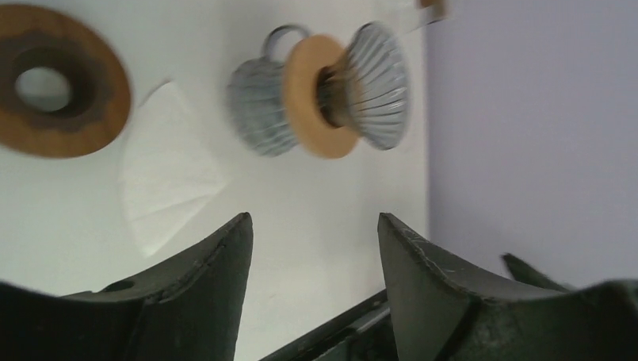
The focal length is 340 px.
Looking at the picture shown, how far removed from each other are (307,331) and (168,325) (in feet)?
1.456

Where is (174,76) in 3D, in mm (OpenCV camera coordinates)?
(-136, -98, 319)

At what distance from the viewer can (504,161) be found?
76.7 cm

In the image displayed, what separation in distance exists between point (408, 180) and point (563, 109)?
34.5cm

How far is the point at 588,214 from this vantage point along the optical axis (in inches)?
26.56

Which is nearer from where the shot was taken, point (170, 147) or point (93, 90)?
point (93, 90)

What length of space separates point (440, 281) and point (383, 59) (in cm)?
29.1

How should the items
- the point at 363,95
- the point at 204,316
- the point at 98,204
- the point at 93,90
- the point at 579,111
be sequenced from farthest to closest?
the point at 579,111
the point at 363,95
the point at 98,204
the point at 93,90
the point at 204,316

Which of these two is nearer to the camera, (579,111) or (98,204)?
(98,204)

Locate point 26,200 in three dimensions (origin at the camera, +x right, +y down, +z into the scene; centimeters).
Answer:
(-20.2, 1.4, 23.3)

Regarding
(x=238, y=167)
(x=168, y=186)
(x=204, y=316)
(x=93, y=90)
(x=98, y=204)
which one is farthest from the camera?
(x=238, y=167)

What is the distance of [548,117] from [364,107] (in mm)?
570

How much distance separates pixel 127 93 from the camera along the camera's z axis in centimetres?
26.1

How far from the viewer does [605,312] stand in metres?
0.036

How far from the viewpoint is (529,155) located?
0.736m

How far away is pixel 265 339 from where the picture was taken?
0.409 m

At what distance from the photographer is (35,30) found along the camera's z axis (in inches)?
8.51

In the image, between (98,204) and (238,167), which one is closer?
(98,204)

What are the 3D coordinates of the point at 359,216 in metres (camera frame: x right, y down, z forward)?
(0.068, 0.060, 0.578)

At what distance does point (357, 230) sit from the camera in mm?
575

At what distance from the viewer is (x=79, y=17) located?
0.846ft

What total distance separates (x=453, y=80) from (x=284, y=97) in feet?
2.194

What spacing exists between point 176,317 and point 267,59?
35.0 centimetres
